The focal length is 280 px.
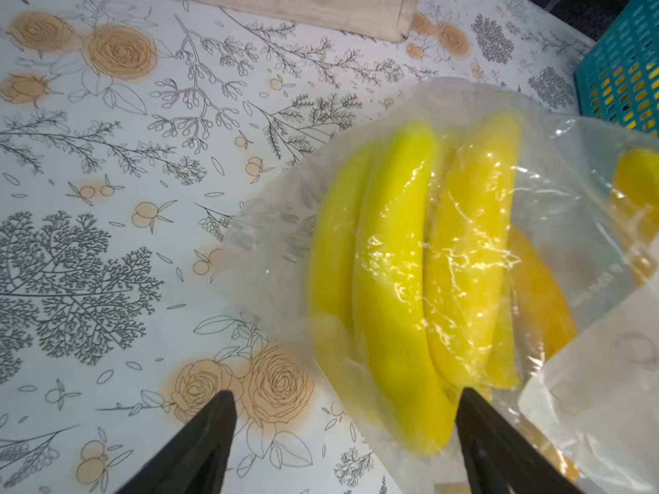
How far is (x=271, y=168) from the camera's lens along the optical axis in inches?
7.61

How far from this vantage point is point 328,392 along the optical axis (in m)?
0.17

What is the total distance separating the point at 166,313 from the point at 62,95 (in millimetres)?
135

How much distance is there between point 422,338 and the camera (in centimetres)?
9.7

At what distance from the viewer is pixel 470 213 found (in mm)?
105

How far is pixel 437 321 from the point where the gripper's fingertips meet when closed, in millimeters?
43

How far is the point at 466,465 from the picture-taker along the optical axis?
86 mm

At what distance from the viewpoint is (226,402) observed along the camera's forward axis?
3.60 inches

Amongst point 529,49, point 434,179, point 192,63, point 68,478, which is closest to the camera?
point 434,179

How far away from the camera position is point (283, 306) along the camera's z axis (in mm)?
174

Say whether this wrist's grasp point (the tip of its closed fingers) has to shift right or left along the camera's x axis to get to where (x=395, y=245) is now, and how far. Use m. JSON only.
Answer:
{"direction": "right", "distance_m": 0.019}

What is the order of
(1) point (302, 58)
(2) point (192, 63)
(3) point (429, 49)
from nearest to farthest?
(2) point (192, 63)
(1) point (302, 58)
(3) point (429, 49)

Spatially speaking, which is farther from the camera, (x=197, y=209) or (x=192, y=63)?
(x=192, y=63)

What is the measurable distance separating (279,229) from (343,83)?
132 millimetres

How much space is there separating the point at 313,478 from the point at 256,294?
0.10 meters

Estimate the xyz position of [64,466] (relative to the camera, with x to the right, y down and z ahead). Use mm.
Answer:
(-119, 93, 132)

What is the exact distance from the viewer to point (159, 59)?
0.19m

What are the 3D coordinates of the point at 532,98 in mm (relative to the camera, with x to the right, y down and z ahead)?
(224, -153, 294)

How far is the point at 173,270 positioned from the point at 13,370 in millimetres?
75

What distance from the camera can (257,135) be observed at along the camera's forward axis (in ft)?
0.64

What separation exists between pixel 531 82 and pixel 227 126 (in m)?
0.33

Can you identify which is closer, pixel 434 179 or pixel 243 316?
pixel 434 179

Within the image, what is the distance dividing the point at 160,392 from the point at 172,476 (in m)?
0.10

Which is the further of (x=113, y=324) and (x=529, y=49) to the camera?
(x=529, y=49)

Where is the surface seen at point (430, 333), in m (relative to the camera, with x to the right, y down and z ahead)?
(0.037, 0.029, 0.100)

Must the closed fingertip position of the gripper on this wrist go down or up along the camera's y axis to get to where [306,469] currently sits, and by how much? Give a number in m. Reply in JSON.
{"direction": "down", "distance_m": 0.066}

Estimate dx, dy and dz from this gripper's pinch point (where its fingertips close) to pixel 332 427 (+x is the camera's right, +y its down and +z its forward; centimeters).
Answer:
(-0.3, 4.9, 6.9)
